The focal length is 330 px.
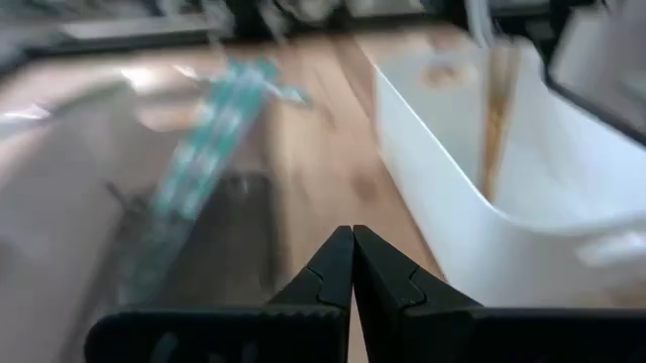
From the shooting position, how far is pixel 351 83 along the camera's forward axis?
422 mm

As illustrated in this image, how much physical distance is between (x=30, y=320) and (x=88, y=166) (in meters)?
0.159

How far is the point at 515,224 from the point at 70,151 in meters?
0.393

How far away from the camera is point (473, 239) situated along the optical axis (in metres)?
0.160

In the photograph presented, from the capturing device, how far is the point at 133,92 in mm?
431

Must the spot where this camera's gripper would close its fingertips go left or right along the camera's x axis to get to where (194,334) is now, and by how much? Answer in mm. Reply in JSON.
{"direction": "left", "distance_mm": 24}

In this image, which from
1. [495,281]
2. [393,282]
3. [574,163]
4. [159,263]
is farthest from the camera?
[574,163]

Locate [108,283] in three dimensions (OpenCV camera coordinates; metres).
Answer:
(-0.140, 0.065, 0.210)

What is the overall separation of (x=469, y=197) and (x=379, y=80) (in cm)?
13.6

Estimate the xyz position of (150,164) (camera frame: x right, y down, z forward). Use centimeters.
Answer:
(-16.4, -1.8, 30.6)

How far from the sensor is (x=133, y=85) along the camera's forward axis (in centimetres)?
44.8

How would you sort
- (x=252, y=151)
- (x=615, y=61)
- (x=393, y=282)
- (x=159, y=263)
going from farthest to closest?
(x=615, y=61) → (x=252, y=151) → (x=159, y=263) → (x=393, y=282)

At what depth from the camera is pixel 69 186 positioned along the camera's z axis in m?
0.287

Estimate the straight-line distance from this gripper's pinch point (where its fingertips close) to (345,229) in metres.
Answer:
0.011

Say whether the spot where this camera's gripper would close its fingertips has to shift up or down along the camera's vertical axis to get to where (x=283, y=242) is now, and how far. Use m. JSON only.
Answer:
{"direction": "down", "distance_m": 0.022}

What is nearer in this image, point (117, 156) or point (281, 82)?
point (117, 156)

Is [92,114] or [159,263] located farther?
[92,114]

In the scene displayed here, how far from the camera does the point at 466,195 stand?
0.153 m

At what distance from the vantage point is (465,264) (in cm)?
17.5

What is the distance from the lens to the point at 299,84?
0.427 meters

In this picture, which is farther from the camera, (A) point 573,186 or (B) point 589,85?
(B) point 589,85

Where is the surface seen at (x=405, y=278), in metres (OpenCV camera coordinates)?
(0.017, 0.020, 0.068)

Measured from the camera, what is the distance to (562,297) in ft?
0.589

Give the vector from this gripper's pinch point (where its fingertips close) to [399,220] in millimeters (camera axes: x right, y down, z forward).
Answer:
(44, 7, 131)

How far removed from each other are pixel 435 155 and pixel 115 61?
55.9 centimetres

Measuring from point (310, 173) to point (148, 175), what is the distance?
0.146 meters

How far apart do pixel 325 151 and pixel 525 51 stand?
0.188m
